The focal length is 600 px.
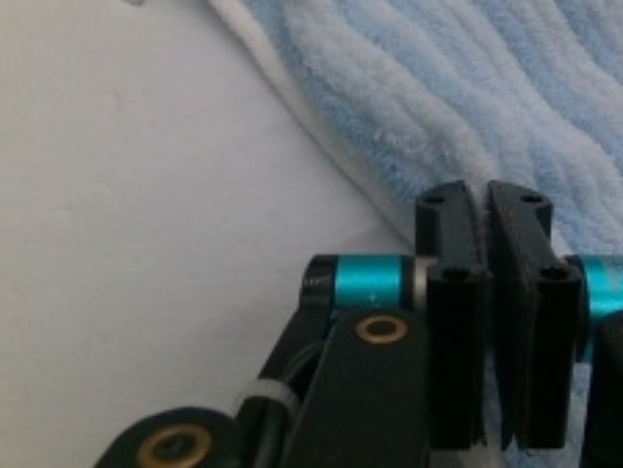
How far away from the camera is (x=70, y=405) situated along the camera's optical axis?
10.2cm

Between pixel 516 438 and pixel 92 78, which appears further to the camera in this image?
pixel 92 78

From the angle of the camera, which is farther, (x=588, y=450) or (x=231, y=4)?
(x=231, y=4)

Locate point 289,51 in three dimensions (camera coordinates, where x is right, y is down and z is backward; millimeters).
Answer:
(-5, -42, -138)

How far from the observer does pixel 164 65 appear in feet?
0.450

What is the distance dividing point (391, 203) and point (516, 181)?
23mm

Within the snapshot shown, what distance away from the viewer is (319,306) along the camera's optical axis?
0.081 m

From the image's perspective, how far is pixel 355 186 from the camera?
0.388 ft

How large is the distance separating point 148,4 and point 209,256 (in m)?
0.068

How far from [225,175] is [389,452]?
0.261 feet

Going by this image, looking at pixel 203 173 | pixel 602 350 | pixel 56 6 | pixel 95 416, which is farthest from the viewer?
pixel 56 6

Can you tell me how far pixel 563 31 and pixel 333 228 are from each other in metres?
0.078

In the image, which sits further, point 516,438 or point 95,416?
point 95,416

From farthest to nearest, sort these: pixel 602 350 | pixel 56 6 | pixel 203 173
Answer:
pixel 56 6
pixel 203 173
pixel 602 350

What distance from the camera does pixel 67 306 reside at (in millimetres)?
110

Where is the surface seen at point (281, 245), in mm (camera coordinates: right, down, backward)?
(-5, 2, -116)

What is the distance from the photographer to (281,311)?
10.9cm

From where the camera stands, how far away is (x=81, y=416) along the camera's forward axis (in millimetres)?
102

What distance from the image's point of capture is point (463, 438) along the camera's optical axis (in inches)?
3.10

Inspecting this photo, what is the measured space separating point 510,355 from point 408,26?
89 mm

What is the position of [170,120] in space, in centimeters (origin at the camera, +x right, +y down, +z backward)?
(-2.8, -2.3, -12.9)

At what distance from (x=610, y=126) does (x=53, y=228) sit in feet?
0.358

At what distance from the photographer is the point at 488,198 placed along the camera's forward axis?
9.5 centimetres
